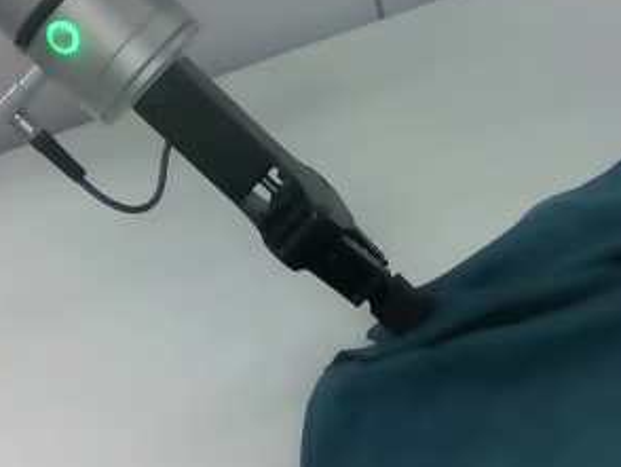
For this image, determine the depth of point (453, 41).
784 mm

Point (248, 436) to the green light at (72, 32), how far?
177 mm

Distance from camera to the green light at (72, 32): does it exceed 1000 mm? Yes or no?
No

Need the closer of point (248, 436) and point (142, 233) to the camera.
Point (248, 436)

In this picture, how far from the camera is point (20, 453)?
543 mm

